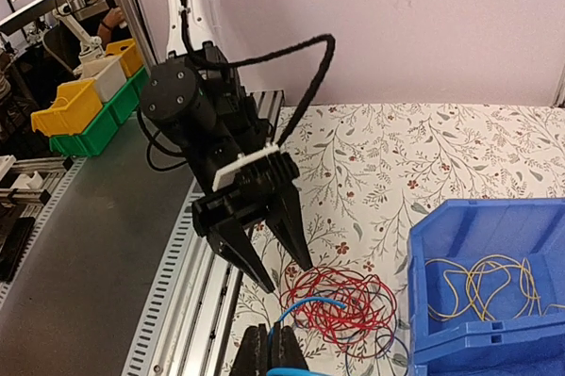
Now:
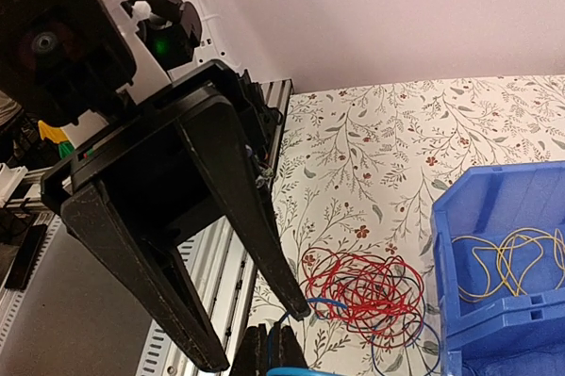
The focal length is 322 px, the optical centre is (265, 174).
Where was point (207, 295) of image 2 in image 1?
[194, 299]
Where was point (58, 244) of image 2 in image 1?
[46, 238]
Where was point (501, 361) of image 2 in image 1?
out of view
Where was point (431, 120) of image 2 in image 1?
[415, 143]
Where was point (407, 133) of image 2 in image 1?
[392, 155]
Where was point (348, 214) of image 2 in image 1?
[330, 230]
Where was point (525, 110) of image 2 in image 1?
[507, 140]
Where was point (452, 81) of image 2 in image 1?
[439, 106]
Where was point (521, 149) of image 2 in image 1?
[499, 178]
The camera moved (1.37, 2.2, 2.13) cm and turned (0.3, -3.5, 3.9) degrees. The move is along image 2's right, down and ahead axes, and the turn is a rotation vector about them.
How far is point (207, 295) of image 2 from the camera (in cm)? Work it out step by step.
Match in image 1: (194, 299)
Lens distortion: too large to triangulate
Estimated depth ≈ 39.5 cm
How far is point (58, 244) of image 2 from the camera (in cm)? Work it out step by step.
Match in image 1: (46, 238)
Lens distortion: too large to triangulate
Estimated depth ≈ 55.1 cm
